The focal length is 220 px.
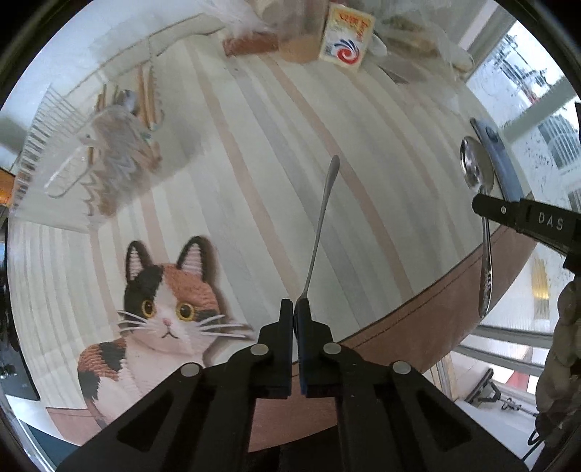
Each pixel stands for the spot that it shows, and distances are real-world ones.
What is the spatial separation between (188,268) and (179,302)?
33 millimetres

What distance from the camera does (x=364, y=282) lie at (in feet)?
0.63

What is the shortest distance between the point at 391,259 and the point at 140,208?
25.1 centimetres

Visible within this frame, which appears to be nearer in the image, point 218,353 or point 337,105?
point 218,353

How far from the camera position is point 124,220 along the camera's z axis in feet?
0.59

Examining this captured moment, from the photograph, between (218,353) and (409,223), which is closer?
(218,353)

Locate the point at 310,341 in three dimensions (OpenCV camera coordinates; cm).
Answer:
(0.8, 3.8, 8.4)

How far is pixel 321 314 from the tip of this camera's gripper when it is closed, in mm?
66

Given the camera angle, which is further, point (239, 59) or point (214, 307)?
point (239, 59)

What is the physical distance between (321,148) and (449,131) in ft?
0.66

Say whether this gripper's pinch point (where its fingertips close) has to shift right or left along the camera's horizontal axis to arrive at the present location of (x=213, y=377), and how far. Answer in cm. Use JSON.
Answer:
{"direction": "left", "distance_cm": 2.7}

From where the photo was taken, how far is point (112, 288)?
17.3 cm

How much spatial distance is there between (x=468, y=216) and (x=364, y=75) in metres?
0.22

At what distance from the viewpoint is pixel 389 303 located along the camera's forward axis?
191 mm

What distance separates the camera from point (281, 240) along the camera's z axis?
7.49 inches

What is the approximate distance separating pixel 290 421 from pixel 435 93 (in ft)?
1.54

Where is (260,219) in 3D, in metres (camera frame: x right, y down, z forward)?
(-0.027, -0.024, 0.191)

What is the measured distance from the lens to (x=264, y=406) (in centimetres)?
17.2

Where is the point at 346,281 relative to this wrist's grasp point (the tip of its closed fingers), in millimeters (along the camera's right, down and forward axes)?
(49, -5, 60)

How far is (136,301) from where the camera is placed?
0.573ft

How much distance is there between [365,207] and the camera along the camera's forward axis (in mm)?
199

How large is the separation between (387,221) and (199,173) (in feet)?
0.61

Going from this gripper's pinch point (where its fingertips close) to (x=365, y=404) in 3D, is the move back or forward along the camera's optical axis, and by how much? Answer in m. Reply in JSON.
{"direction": "back", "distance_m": 0.080}

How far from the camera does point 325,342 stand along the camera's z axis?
84 mm

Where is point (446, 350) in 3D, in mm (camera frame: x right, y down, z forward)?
(177, 118, 190)
